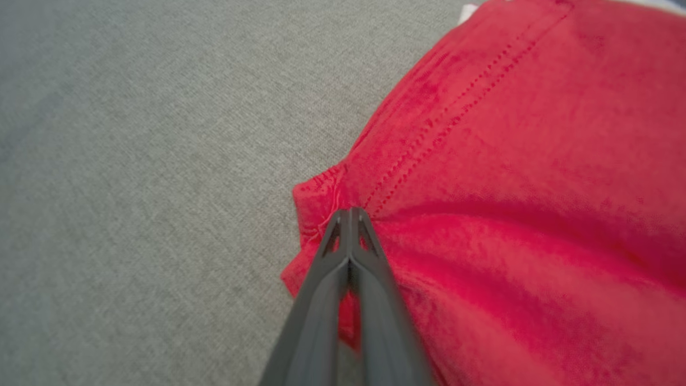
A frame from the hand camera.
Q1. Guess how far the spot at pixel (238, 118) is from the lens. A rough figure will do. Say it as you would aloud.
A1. Thirteen centimetres.

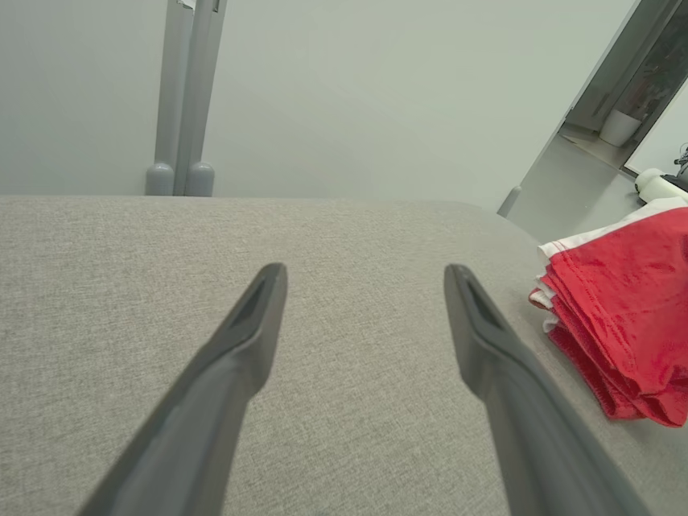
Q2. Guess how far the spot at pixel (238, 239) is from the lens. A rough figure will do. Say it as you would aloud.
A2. Thirty centimetres.

